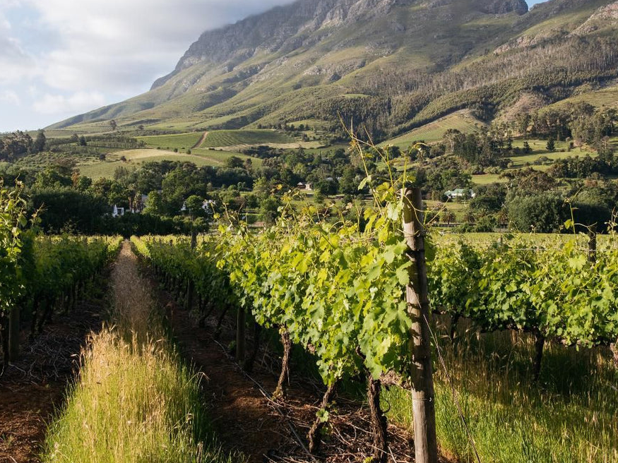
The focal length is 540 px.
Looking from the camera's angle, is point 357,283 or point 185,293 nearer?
point 357,283

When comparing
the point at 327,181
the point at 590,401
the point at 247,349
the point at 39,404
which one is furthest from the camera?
the point at 327,181

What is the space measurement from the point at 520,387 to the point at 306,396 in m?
2.74

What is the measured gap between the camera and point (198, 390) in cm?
701

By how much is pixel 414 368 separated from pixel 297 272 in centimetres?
302

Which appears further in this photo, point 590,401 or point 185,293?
point 185,293

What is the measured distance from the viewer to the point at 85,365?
773 cm

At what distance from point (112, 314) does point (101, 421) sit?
7.62m

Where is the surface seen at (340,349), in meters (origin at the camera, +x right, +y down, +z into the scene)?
(0.31, 1.05, 5.02)

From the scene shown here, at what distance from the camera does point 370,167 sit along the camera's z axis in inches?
197

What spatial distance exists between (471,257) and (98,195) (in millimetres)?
74508

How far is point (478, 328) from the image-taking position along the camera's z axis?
9.59 meters

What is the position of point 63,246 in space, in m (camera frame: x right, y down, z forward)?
(-6.67, 0.36, 15.88)

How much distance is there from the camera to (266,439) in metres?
6.06

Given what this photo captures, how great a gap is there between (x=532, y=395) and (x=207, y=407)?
12.4 ft

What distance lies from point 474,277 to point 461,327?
7.30 feet

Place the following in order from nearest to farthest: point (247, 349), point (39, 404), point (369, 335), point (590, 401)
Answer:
point (369, 335) → point (590, 401) → point (39, 404) → point (247, 349)

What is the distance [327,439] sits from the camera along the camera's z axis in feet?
19.6

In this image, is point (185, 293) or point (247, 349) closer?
point (247, 349)

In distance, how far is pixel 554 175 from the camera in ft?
225

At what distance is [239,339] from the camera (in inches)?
386

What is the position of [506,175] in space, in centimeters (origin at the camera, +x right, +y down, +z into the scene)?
(2628, -742, 6972)

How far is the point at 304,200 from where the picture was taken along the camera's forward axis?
900 cm
